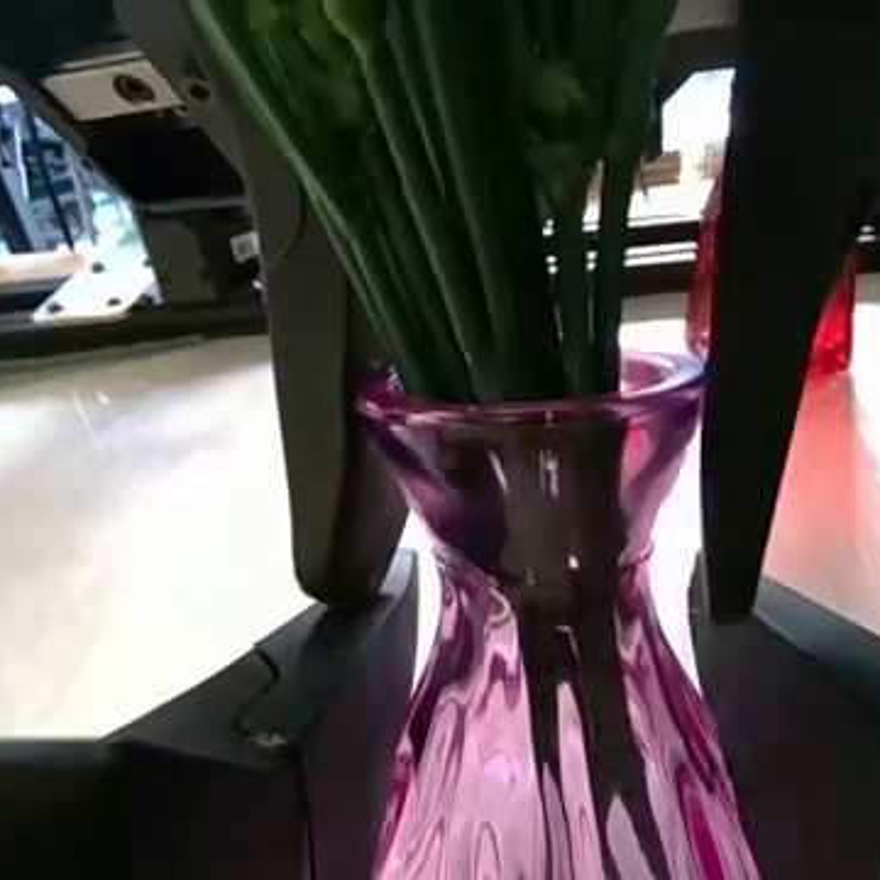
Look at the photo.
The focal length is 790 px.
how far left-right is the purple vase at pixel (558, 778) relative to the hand 0.2 cm to the left
